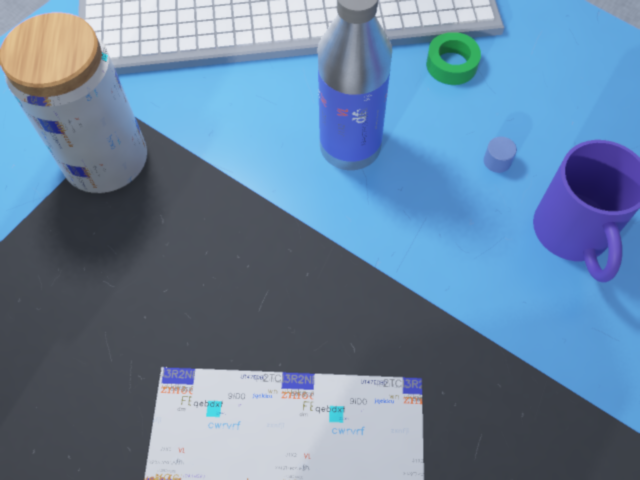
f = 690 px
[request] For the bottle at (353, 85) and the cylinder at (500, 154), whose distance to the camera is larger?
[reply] the cylinder
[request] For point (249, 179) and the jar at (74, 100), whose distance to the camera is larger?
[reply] point (249, 179)
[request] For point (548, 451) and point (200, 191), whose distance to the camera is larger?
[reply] point (200, 191)
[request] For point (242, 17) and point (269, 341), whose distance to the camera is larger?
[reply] point (242, 17)
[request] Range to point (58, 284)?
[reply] 23.4 in
